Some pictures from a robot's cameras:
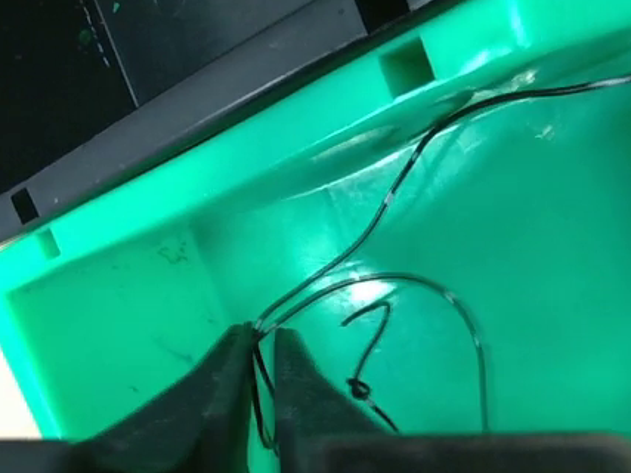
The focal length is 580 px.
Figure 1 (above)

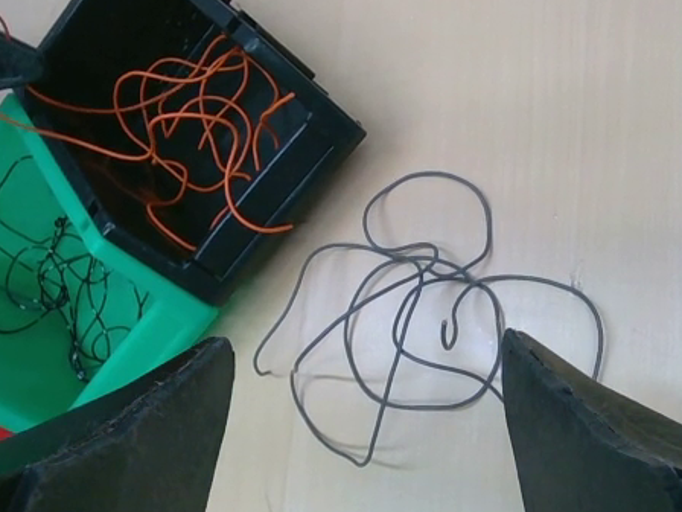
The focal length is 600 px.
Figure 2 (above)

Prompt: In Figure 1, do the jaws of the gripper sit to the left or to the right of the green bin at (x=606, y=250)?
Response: Left.

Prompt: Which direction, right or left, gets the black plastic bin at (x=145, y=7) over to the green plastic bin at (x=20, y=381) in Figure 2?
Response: Left.

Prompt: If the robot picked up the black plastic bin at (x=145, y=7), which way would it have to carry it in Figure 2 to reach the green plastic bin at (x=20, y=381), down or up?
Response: Down.

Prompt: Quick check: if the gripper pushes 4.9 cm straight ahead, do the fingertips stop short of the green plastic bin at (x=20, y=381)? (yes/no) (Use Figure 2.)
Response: Yes.

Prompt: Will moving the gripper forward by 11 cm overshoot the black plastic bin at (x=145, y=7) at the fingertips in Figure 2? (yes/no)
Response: No.

